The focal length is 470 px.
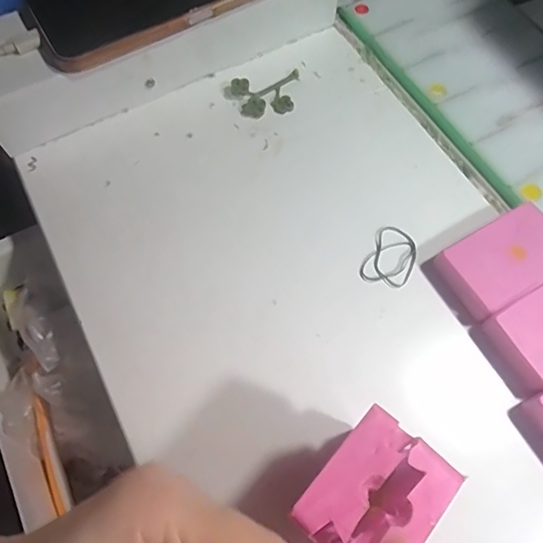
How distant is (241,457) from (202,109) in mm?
227

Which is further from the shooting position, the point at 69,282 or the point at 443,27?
the point at 443,27

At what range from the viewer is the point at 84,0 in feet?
1.042

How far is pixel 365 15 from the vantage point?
1.174 feet

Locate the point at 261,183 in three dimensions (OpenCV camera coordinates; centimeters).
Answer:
(-0.7, -5.7, 30.5)

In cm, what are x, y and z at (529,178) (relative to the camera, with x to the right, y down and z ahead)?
(16.3, -5.9, 29.6)

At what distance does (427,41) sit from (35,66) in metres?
0.267

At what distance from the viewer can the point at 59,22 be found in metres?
0.323

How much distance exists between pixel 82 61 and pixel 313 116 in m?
0.149

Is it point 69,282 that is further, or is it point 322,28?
point 322,28

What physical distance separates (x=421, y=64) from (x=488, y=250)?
6.08 inches

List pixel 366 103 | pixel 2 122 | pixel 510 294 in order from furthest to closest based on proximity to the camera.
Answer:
pixel 366 103 > pixel 2 122 > pixel 510 294

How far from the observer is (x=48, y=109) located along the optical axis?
295mm

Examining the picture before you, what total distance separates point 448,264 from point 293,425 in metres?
0.122

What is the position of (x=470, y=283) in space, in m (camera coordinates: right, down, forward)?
(0.109, 0.007, 0.256)

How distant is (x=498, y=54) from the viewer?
338 millimetres

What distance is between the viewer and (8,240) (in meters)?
0.336

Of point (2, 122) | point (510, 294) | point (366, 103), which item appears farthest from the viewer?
point (366, 103)

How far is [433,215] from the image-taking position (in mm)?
293

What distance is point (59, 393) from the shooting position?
0.988 ft

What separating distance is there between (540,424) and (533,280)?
0.246 ft

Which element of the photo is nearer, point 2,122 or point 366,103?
point 2,122

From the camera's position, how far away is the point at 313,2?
13.06 inches
